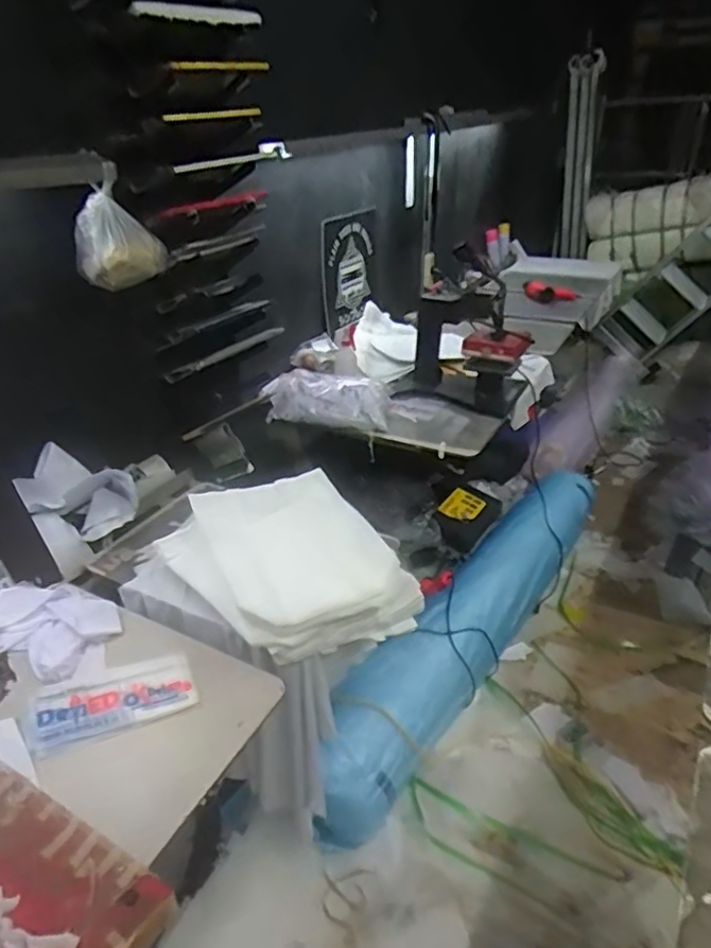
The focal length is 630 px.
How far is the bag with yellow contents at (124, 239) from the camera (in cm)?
124.1
